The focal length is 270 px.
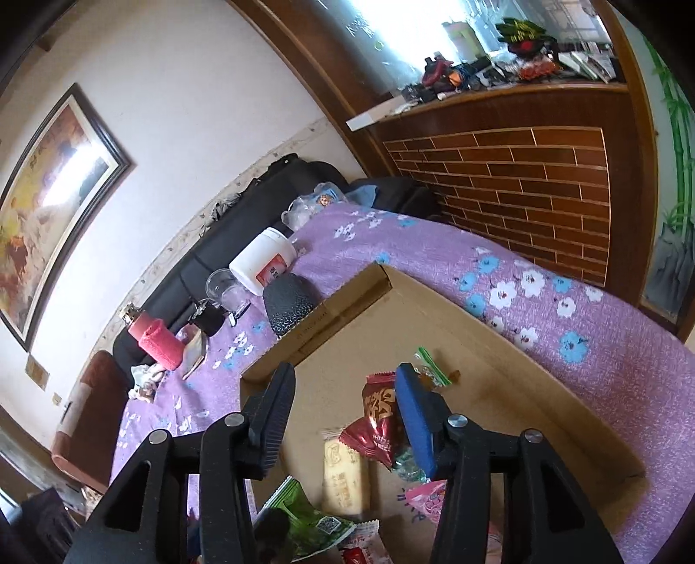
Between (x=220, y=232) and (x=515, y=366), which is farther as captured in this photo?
(x=220, y=232)

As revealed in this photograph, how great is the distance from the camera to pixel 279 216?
1397mm

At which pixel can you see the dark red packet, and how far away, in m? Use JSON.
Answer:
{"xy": [382, 417], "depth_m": 0.157}

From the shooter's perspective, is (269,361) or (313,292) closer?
(269,361)

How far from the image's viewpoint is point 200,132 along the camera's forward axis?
1215mm

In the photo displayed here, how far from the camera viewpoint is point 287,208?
1401mm

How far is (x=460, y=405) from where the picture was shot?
168 millimetres

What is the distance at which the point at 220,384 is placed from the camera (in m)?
0.366

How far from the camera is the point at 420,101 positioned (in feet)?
2.416

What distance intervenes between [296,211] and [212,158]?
78.2cm

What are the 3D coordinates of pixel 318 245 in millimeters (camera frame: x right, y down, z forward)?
(-47, -103, 496)

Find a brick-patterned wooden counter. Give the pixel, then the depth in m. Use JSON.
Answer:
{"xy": [521, 174], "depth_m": 0.584}

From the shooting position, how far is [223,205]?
141.5 centimetres

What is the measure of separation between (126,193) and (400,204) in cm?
161.9

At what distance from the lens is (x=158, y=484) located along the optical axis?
0.044 meters

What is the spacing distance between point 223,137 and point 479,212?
1473 millimetres

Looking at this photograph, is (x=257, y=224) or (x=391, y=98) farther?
(x=257, y=224)

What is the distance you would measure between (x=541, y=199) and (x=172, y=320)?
1.808 meters

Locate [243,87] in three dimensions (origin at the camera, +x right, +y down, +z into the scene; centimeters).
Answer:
(-62.2, -132.0, 118.1)
